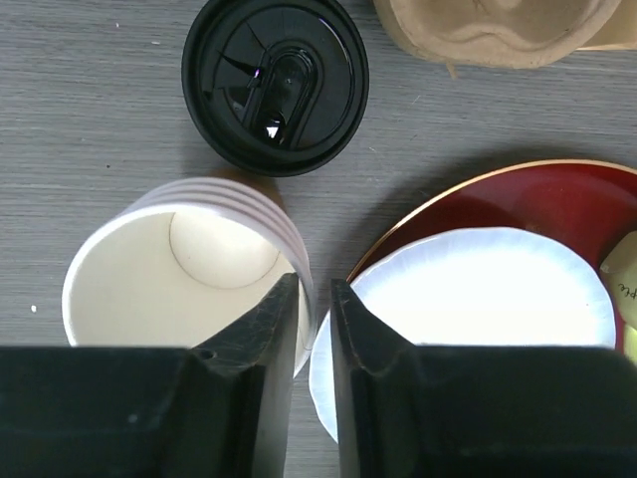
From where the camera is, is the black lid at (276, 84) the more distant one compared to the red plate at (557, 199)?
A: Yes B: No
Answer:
B
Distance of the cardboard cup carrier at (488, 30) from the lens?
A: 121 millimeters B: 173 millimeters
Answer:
B
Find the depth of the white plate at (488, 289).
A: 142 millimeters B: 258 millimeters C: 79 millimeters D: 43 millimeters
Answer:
B
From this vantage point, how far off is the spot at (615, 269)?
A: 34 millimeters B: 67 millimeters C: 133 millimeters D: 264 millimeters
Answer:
D
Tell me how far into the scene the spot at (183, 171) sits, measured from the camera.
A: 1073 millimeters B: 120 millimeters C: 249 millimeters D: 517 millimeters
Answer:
C
